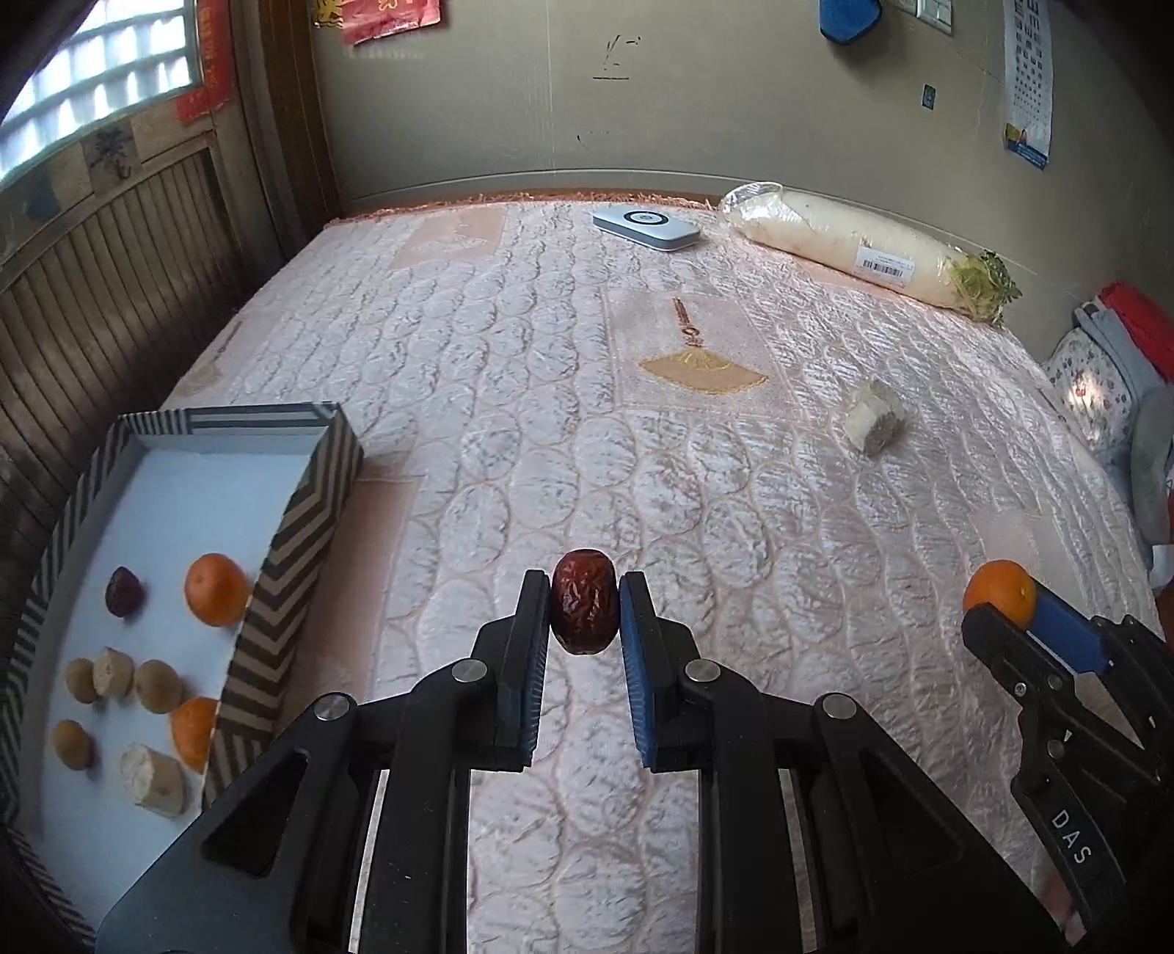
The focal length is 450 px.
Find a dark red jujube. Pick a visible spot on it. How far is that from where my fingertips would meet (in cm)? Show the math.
Where the fingertips would meet: pixel (579, 597), depth ≈ 13.1 cm
Dark red jujube: pixel (584, 611), depth ≈ 11.1 cm
Ahead = object depth - fingertip depth = 11.1 - 13.1 = -2.0 cm
Right of the fingertips ≈ 0.1 cm
Down from the fingertips ≈ -0.1 cm
Straight-line distance = √(ahead² + right² + down²) = √((-2.0)² + 0.1² + (-0.1)²) = 2.0 cm
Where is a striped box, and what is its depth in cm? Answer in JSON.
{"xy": [293, 529], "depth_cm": 14.8}
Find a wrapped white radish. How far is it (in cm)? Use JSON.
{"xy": [852, 243], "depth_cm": 31.2}
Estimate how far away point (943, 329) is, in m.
0.299
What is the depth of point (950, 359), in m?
0.272
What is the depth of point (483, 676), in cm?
7.6
